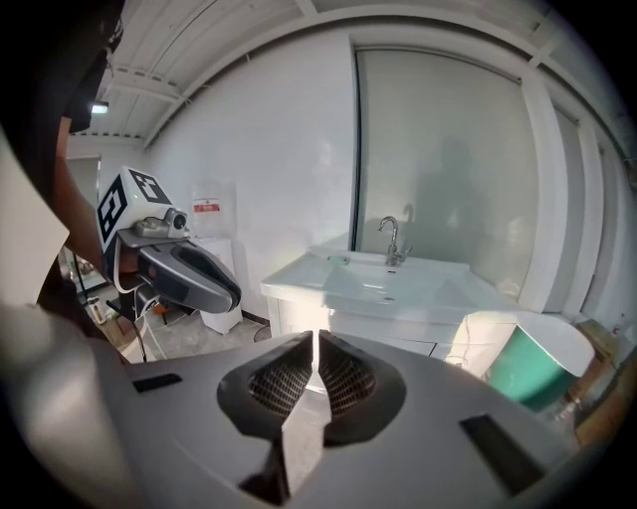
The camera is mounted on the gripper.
From the lens, the spot at (301, 129) is about 74.4 centimetres away.
The spot at (347, 168) lies at roughly 72.8 centimetres from the camera.
The camera is separated from the spot at (295, 146) by 78.4 centimetres.
Measured from the camera, the closer of the spot at (267, 178) and the spot at (193, 319) is the spot at (267, 178).
In this photo, of the spot at (224, 138) and the spot at (421, 197), the more distant one is the spot at (224, 138).
